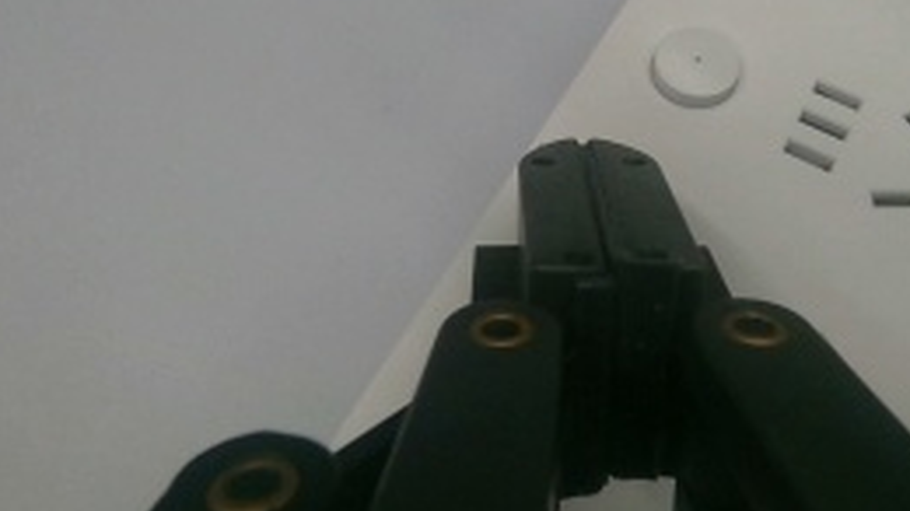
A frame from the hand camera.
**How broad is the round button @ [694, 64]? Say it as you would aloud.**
Fourteen millimetres.

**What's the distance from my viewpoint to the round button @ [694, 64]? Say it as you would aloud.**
One hundred twenty-four millimetres.

